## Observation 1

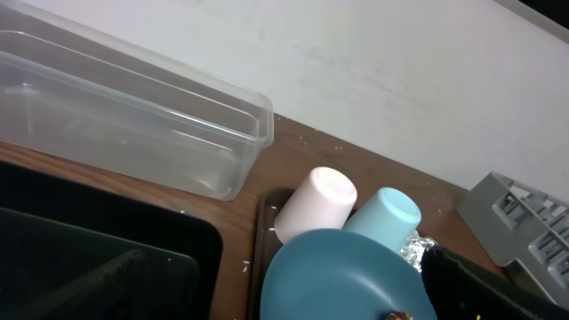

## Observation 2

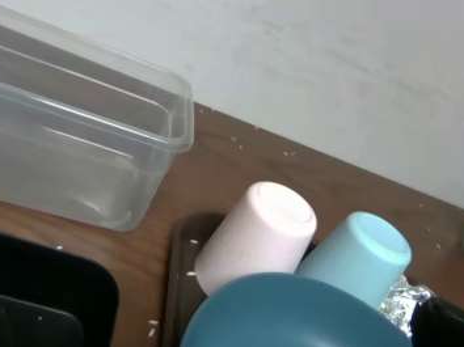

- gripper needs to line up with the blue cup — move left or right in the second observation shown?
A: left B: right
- B
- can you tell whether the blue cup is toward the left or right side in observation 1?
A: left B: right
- B
